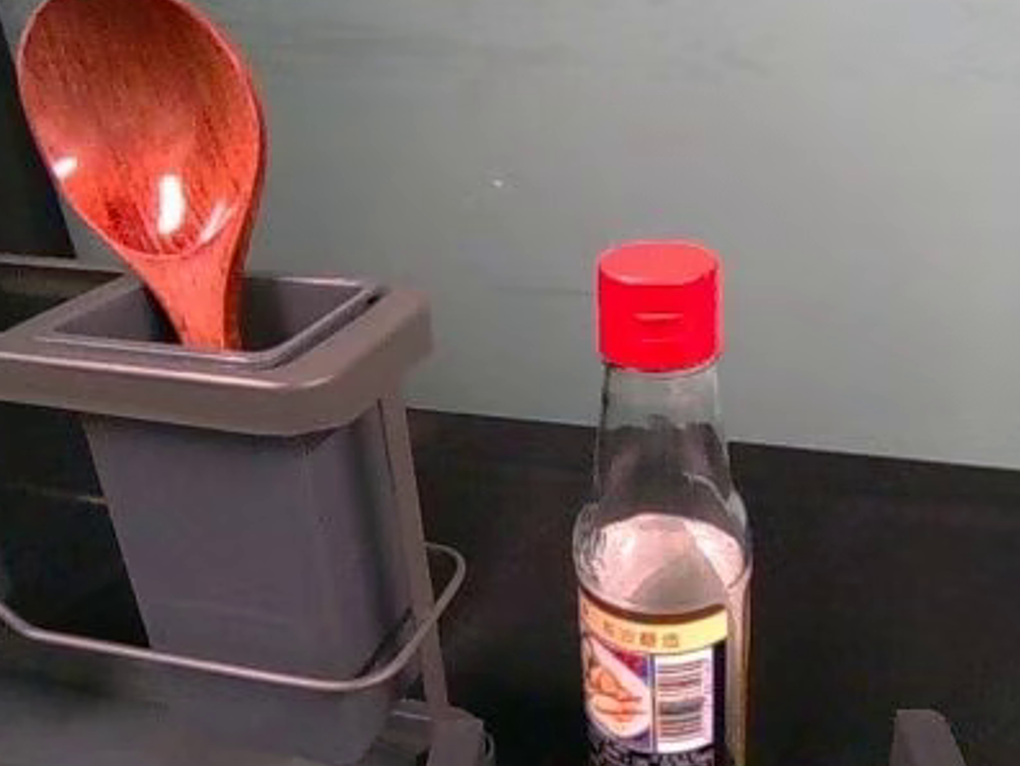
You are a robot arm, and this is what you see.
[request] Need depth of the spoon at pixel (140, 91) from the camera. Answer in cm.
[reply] about 25.4 cm
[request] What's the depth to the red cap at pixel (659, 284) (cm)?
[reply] about 23.9 cm
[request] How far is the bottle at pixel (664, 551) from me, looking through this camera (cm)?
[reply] about 25.1 cm
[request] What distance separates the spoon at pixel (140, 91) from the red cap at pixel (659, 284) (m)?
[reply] about 0.141 m
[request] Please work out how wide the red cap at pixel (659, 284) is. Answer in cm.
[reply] about 2.9 cm
